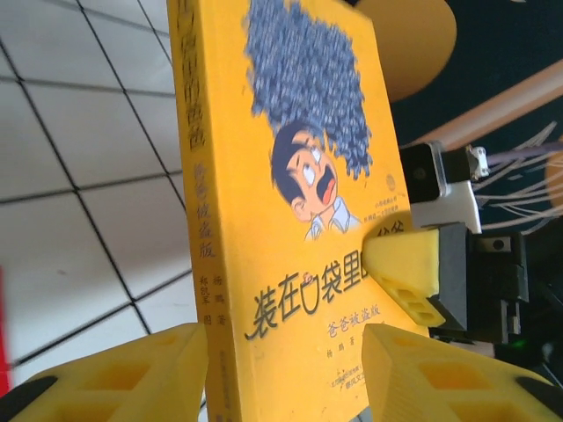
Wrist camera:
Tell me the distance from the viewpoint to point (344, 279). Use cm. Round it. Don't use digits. Fifteen centimetres
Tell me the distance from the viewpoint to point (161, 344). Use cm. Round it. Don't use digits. Eight centimetres
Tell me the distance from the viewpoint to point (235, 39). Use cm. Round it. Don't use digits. Twelve centimetres
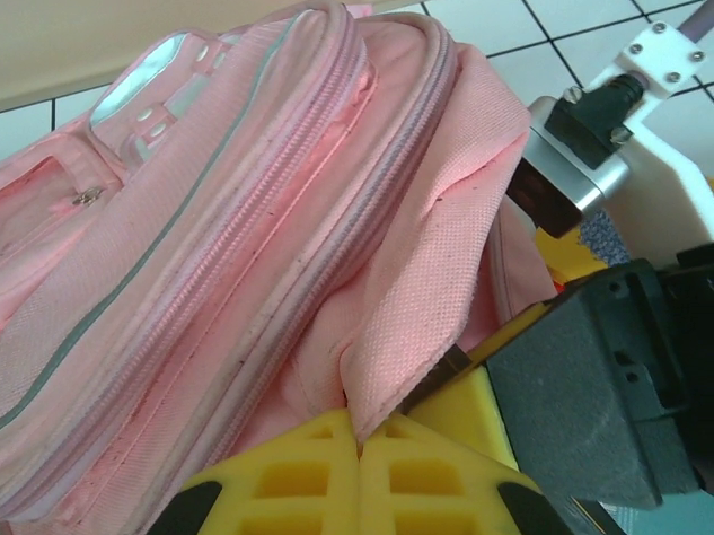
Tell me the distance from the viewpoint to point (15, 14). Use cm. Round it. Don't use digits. Forty-one centimetres
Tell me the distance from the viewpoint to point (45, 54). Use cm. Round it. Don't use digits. Forty-five centimetres
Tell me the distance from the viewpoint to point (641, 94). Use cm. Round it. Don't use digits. Fourteen centimetres
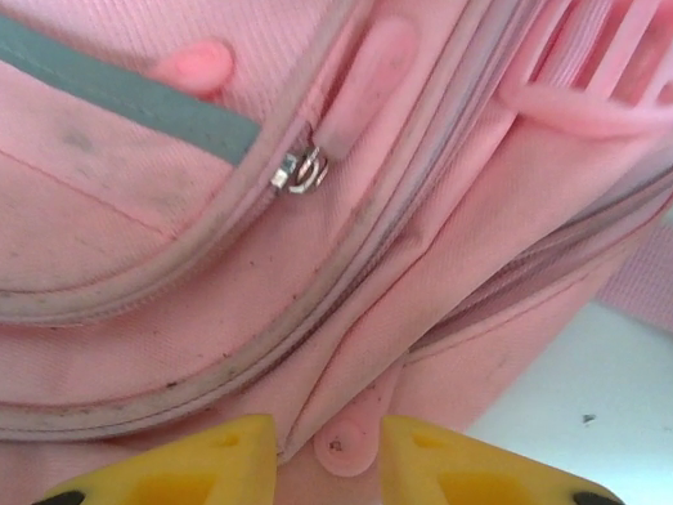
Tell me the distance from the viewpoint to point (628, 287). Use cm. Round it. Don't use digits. Fourteen centimetres
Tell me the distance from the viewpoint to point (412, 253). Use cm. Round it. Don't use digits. Eleven centimetres
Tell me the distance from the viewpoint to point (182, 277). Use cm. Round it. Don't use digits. Ten centimetres
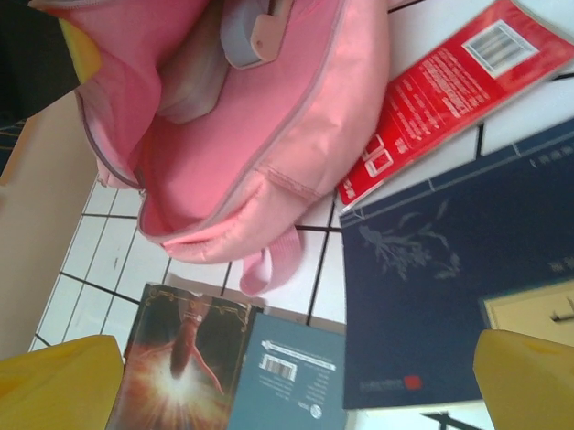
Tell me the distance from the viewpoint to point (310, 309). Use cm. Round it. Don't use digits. Twenty-six centimetres
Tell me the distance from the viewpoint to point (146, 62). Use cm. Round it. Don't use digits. Twenty-seven centimetres
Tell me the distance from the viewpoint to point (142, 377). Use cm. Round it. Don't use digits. Thirty-four centimetres
